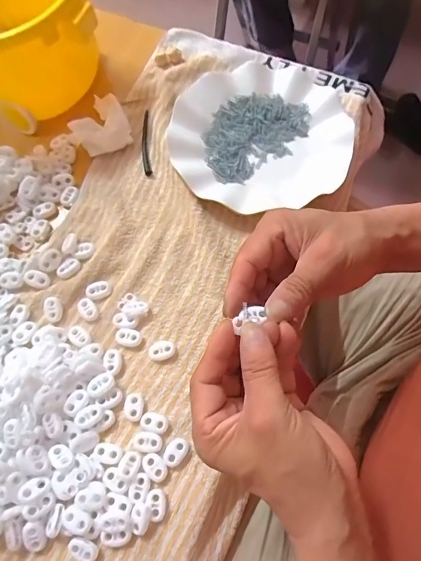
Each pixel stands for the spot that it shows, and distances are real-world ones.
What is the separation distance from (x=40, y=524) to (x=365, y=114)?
49.1cm

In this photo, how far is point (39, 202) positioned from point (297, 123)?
277 millimetres

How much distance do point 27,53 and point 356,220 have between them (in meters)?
0.328

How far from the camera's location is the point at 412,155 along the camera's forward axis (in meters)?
1.044

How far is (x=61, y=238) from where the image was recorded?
0.397 metres

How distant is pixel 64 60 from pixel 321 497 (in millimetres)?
431

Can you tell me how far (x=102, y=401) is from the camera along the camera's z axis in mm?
325

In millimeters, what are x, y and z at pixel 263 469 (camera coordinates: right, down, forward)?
(30, 105, 210)

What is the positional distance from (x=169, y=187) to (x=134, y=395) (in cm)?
20.9

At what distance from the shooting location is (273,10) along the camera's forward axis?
3.418ft

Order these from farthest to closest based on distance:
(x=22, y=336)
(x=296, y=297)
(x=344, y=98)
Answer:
1. (x=344, y=98)
2. (x=22, y=336)
3. (x=296, y=297)

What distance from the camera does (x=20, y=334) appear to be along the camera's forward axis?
353mm

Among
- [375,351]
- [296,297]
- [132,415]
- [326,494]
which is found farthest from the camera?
[375,351]

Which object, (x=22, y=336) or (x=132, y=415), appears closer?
(x=132, y=415)

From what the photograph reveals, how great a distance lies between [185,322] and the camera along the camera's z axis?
35.5 centimetres

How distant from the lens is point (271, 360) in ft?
0.768

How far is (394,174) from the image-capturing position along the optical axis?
41.36 inches

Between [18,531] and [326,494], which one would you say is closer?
[326,494]

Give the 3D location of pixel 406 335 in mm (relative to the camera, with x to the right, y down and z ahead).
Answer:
(203, 57, 389)

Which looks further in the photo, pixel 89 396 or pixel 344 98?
pixel 344 98

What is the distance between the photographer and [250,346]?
0.792 ft

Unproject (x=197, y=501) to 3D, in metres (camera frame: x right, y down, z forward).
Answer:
(-0.010, 0.171, 0.292)

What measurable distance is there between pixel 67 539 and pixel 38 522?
0.025 m
